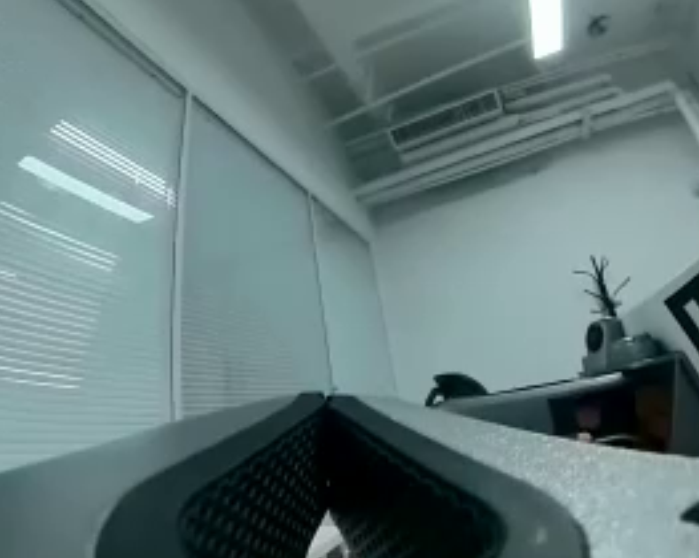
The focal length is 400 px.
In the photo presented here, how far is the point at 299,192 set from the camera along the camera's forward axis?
91.51 inches

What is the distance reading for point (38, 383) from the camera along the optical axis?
773 millimetres

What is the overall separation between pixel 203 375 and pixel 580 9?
324.4 cm

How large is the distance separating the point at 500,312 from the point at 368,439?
3.170 metres

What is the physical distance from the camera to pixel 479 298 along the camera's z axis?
312.8cm

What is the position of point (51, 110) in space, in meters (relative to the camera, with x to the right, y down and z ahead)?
(-0.839, -0.441, 0.887)

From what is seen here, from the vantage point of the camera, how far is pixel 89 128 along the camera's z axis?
1011mm

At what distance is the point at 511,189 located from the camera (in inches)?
127.23

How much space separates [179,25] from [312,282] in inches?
57.86

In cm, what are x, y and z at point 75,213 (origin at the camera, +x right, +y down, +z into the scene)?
(-74.1, -15.1, 94.3)

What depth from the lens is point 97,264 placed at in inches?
38.93

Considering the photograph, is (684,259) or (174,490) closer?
(174,490)

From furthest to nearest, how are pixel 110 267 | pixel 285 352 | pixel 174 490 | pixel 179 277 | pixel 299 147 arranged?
pixel 299 147, pixel 285 352, pixel 179 277, pixel 110 267, pixel 174 490

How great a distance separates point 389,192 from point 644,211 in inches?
81.88

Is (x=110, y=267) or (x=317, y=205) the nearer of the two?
(x=110, y=267)

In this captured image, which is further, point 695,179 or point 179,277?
point 695,179

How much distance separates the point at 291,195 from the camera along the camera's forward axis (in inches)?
86.81

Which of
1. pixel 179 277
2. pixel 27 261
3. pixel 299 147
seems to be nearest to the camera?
pixel 27 261

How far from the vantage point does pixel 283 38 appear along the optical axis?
2.470 metres

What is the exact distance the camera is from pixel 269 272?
1804 millimetres

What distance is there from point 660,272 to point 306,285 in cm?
258.2

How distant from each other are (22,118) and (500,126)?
9.817 ft

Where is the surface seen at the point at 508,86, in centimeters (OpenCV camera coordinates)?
(130.8, -149.7, 285.4)
